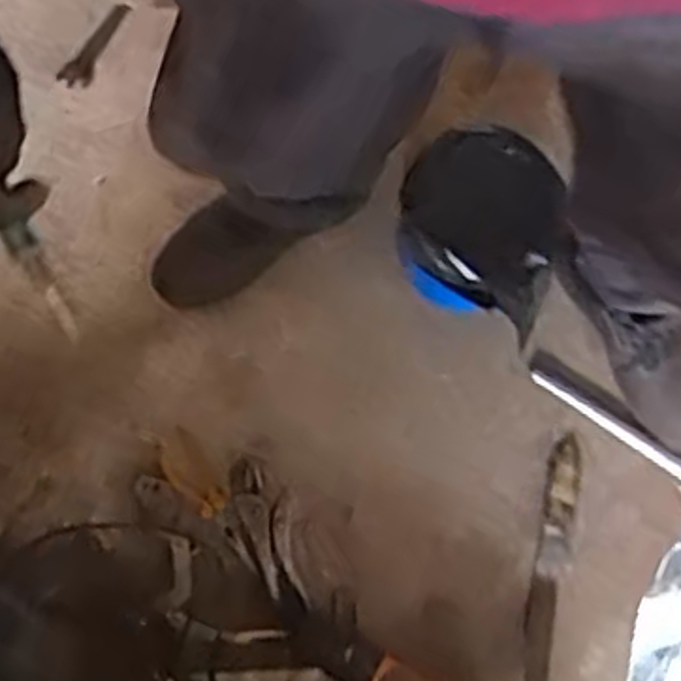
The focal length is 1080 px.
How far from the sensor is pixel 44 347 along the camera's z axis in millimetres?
1427

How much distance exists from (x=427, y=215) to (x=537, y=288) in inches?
5.95

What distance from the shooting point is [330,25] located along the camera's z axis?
79.8cm

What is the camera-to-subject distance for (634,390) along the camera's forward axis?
138.9 centimetres

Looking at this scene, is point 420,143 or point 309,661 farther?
point 420,143

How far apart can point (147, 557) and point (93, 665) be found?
0.148 metres

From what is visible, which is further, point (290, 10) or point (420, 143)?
point (420, 143)

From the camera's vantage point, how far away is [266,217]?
130.5cm

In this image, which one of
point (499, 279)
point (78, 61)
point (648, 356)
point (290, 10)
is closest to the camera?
point (290, 10)

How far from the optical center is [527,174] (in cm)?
124.1

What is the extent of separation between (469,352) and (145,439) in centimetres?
43.8

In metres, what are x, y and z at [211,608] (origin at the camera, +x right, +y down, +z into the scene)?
(-0.157, 0.327, 1.315)

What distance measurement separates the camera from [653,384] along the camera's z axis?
137.6 centimetres

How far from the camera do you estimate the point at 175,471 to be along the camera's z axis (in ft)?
4.519

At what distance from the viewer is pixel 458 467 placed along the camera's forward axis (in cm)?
139.6

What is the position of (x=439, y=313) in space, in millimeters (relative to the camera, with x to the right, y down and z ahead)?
(131, -36, 1436)

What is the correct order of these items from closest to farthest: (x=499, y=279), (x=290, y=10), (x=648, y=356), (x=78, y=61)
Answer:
(x=290, y=10) → (x=499, y=279) → (x=648, y=356) → (x=78, y=61)

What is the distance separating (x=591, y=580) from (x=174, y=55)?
855mm

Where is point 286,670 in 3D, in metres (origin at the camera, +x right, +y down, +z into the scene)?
(-0.065, 0.400, 1.307)

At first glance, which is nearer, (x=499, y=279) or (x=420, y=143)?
(x=499, y=279)

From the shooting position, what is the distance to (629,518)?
137.7 cm

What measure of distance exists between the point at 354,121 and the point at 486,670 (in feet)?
2.325

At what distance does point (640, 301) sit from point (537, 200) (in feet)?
0.550
